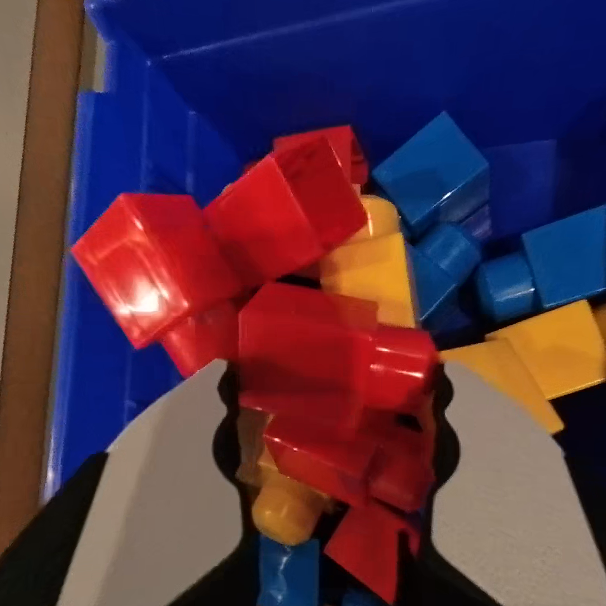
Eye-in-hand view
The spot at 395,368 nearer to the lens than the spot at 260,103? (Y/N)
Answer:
Y.
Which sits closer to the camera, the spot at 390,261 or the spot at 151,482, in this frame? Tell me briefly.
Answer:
Should be the spot at 151,482.
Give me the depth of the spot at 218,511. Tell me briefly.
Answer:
Looks like 7.4 centimeters.
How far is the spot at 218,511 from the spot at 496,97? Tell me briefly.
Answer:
Straight line: 19.0 centimeters.
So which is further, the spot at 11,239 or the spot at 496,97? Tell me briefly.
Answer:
The spot at 11,239, by depth.
